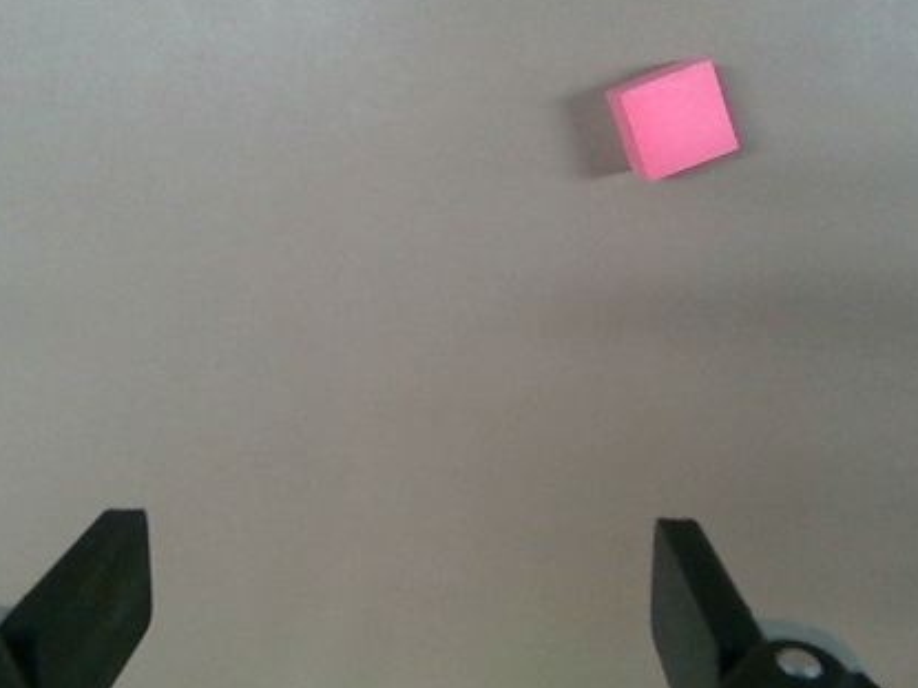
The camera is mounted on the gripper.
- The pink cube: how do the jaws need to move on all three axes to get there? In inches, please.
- 5.7 in right; 4.2 in up; 14.9 in forward
